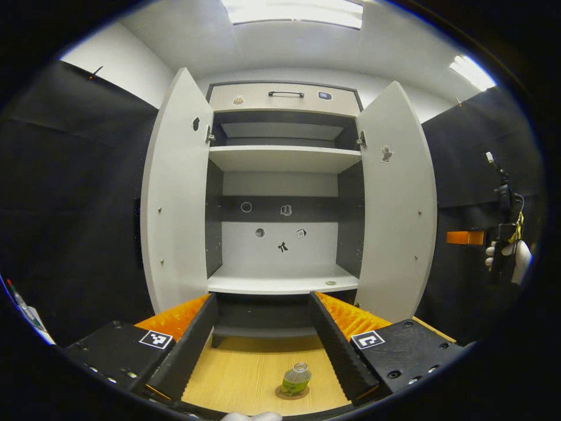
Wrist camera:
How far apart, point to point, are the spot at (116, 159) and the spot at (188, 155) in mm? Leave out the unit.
704
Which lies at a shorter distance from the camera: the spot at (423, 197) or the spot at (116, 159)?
spot at (423, 197)
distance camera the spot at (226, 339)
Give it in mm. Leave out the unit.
551
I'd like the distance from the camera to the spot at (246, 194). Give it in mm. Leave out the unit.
725
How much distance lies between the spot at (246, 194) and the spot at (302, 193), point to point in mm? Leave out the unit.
220
